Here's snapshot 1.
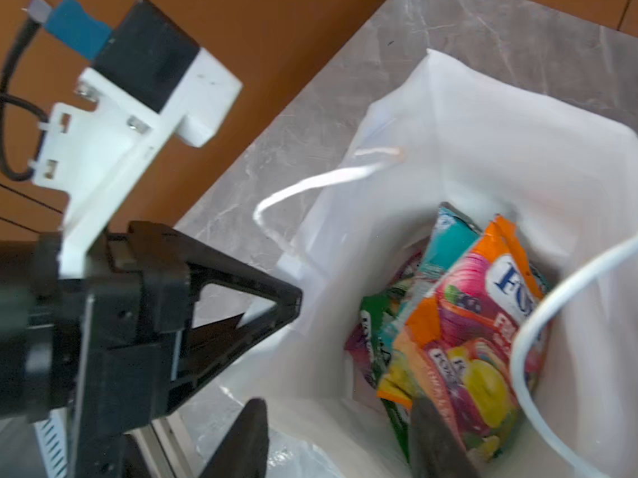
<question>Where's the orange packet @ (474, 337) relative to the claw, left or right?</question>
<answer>Right</answer>
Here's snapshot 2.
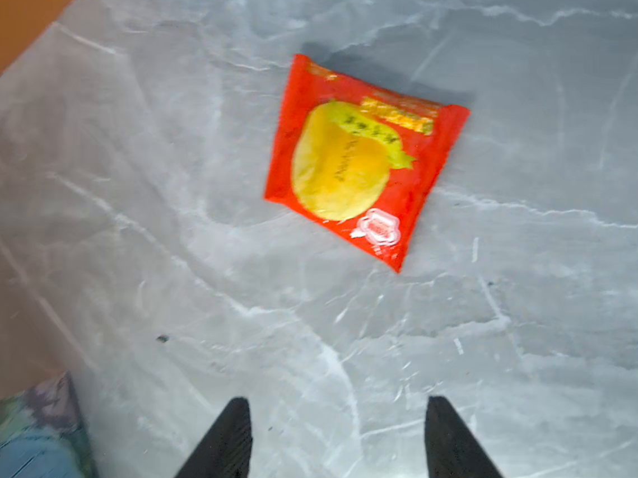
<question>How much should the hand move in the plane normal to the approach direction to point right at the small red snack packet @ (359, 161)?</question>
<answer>Right 1.0 centimeters, up 1.7 centimeters</answer>
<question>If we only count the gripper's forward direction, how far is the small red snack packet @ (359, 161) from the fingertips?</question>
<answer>12.9 centimeters</answer>
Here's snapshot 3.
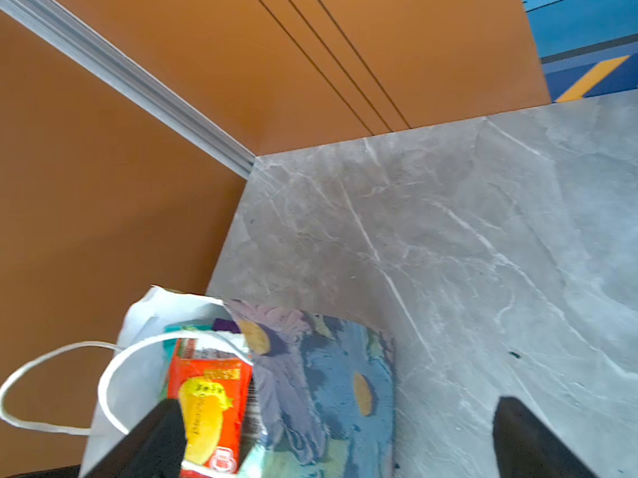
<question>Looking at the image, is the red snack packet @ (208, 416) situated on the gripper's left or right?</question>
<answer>Left</answer>
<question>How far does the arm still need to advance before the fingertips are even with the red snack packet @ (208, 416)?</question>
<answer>13.4 centimeters</answer>
